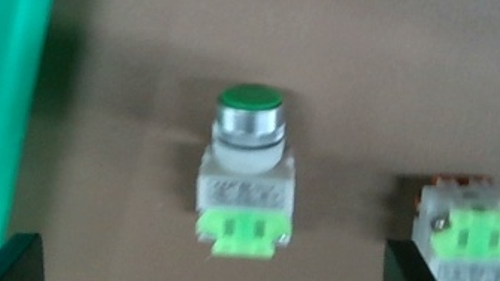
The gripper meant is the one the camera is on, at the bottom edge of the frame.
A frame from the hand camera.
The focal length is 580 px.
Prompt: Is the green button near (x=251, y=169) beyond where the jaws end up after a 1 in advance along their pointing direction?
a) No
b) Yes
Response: b)

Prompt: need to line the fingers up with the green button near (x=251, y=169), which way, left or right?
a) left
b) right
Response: b)

